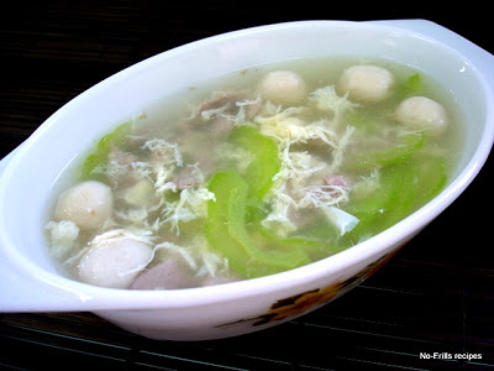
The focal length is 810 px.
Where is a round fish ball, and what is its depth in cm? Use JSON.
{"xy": [114, 262], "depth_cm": 33.7}
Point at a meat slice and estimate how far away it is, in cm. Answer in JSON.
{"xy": [166, 276], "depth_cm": 33.5}
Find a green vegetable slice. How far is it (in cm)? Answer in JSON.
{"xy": [238, 234], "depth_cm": 34.6}
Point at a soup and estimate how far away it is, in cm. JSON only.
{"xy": [256, 173], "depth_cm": 37.8}
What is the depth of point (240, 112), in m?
0.417
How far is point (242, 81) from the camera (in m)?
0.435
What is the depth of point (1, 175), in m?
0.341
